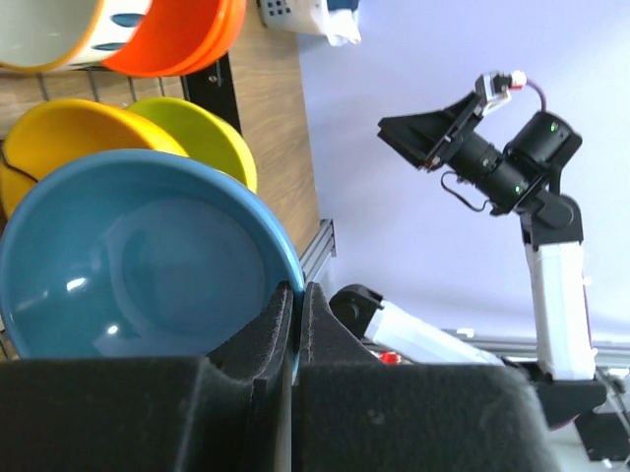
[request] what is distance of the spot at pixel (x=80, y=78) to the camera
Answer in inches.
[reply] about 9.7 in
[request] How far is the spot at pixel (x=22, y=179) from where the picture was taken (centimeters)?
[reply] about 20.5 cm
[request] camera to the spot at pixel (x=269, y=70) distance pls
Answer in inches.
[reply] about 22.8 in
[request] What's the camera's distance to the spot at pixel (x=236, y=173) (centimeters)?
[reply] about 24.6 cm
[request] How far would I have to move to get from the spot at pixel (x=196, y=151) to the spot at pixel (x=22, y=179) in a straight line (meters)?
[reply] about 0.096 m
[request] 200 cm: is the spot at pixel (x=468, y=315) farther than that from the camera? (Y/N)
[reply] N
